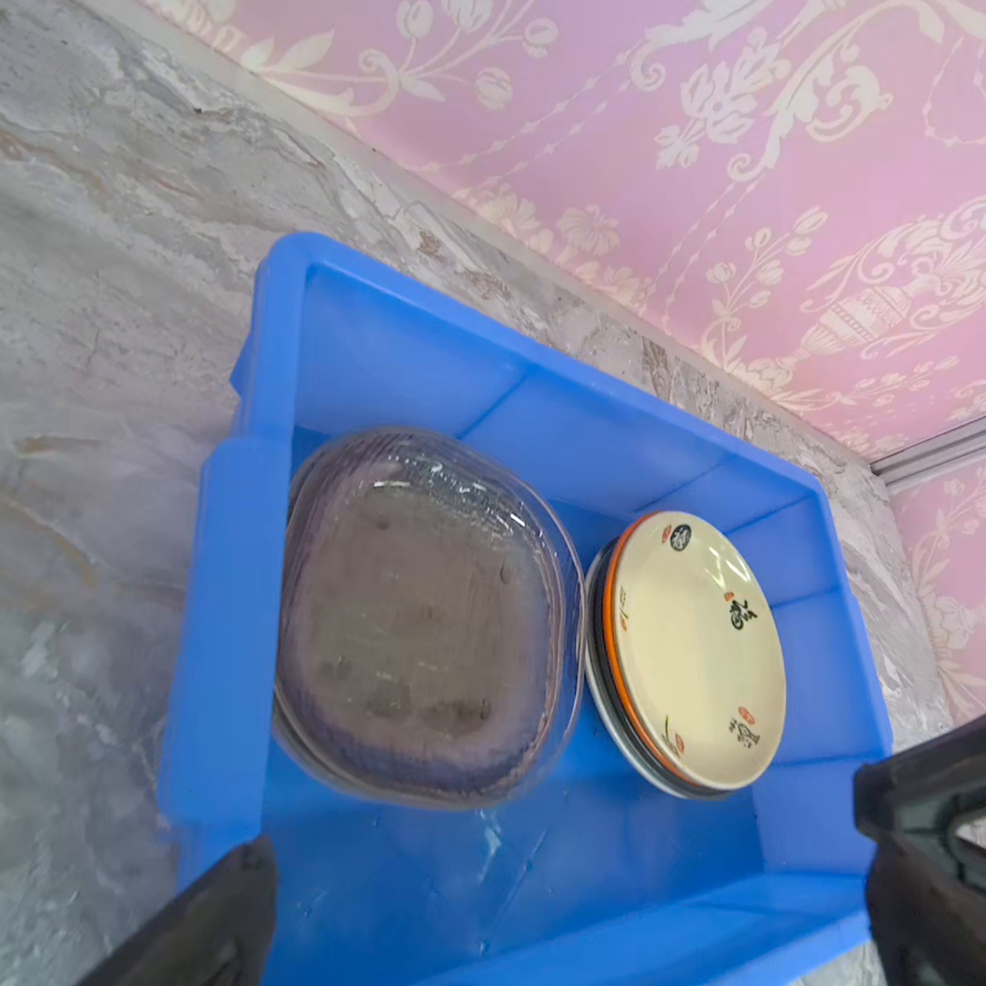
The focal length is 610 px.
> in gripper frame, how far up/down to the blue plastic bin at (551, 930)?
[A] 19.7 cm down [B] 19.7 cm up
A
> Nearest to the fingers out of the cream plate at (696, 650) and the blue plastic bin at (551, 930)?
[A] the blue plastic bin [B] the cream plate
A
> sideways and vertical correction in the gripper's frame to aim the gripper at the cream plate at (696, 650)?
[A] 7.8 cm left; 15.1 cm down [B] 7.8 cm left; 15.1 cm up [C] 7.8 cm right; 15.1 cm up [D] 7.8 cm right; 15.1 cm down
D
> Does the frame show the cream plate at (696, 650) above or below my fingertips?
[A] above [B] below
A
